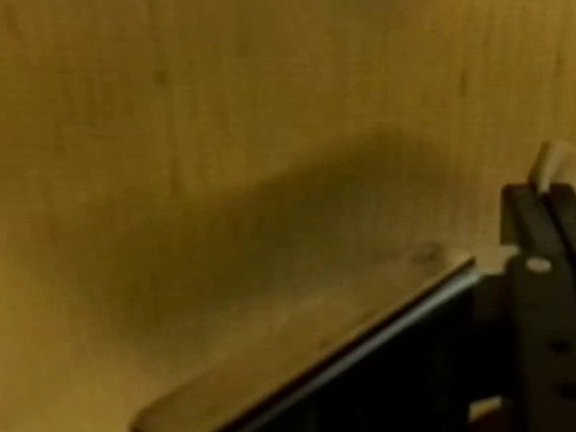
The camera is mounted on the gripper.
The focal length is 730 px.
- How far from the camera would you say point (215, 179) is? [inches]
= 10.1
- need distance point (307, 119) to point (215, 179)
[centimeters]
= 4.0
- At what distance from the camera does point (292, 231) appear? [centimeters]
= 26.4
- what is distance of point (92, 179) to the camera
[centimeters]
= 26.4
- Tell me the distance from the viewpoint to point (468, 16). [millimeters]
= 216
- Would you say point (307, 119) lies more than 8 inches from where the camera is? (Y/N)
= Y.
